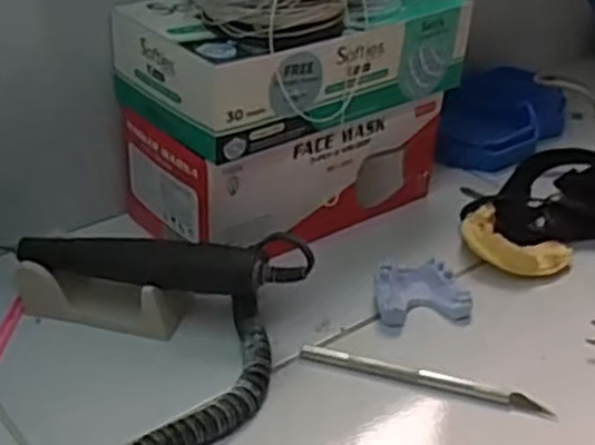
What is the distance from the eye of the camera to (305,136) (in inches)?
19.54

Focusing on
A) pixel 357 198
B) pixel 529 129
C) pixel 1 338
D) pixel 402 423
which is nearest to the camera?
pixel 1 338

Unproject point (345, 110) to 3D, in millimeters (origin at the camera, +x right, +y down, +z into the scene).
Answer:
(30, -68, 500)

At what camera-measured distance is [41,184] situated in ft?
1.89

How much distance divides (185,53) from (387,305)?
0.18m

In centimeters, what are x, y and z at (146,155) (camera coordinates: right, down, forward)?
(-9.4, -4.2, 51.1)

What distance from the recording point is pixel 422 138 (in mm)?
574

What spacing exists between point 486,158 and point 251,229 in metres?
0.24

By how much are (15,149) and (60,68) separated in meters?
0.07

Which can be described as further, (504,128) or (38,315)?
(504,128)

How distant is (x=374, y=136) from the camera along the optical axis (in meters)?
0.54

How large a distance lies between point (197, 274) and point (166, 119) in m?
0.10

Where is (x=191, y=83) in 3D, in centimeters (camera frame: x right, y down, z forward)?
(-5.8, -7.6, 44.7)

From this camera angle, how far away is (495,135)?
26.24 inches

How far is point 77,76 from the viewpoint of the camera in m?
0.58

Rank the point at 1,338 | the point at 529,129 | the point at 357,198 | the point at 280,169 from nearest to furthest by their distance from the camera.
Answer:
the point at 1,338
the point at 280,169
the point at 357,198
the point at 529,129

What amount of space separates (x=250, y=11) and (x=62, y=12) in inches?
7.85

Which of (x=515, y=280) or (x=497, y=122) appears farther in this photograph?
(x=497, y=122)

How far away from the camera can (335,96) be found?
487mm

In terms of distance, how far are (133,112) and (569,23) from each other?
1.791ft

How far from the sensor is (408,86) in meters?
0.53

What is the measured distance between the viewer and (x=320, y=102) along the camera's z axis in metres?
0.48

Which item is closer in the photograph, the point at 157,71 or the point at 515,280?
the point at 157,71
